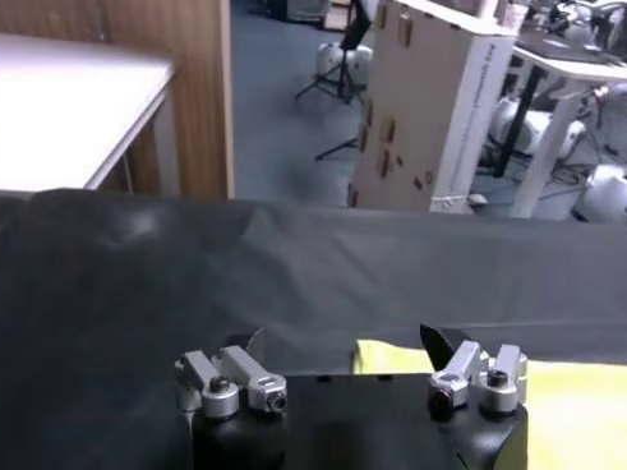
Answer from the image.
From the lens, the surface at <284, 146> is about 2472 millimeters away.
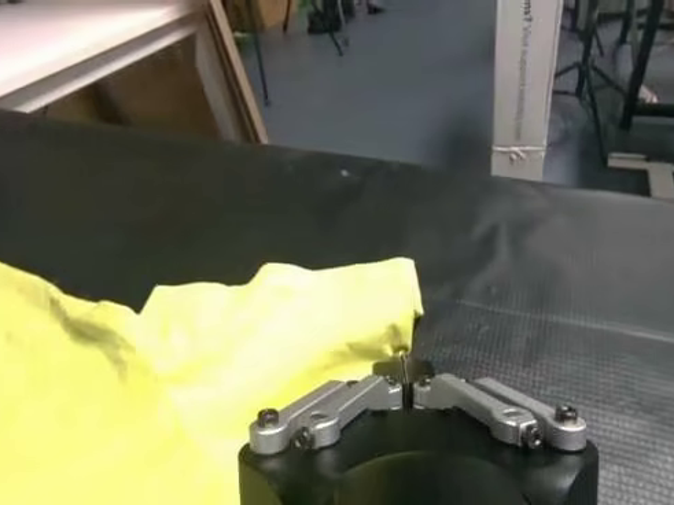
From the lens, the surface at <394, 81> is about 2564 millimeters away.
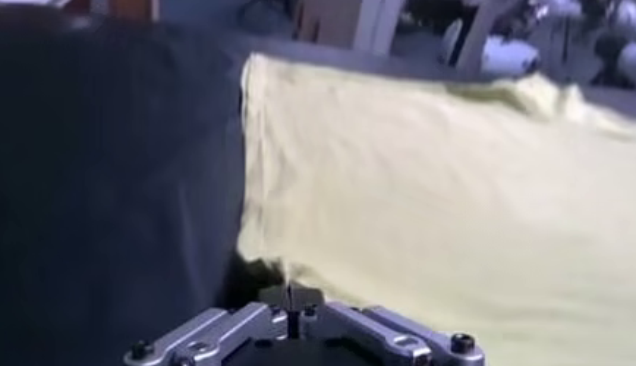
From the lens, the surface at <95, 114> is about 438 millimeters away.
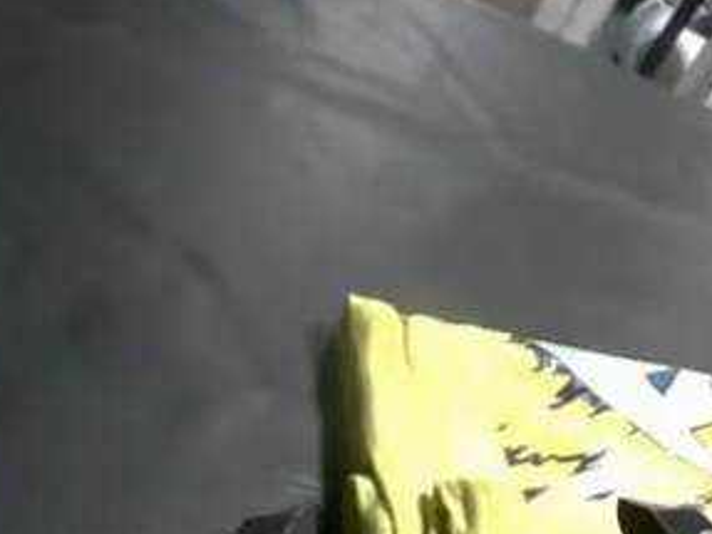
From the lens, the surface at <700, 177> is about 521 millimeters away.
